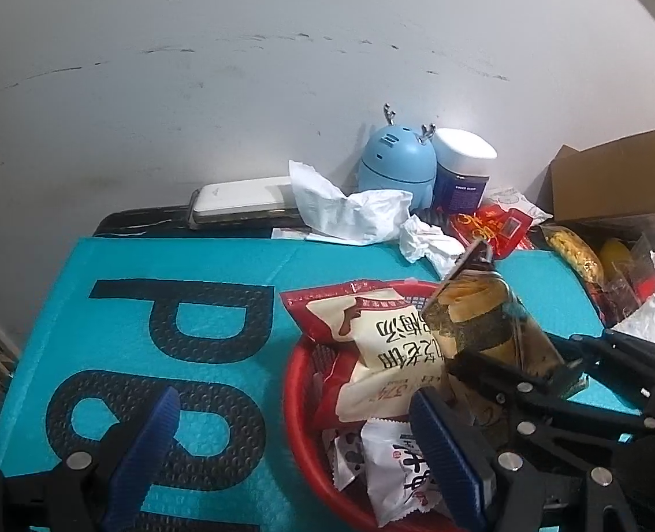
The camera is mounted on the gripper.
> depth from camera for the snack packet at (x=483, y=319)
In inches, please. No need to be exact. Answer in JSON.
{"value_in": 7}
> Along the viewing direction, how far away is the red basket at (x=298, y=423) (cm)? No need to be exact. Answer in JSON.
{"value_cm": 17}
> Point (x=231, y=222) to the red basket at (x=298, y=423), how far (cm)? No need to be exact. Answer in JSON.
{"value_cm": 25}
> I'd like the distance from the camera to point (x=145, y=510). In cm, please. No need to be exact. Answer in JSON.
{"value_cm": 16}
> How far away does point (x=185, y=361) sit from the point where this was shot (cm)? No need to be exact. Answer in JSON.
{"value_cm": 25}
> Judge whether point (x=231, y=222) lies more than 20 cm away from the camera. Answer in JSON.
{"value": true}
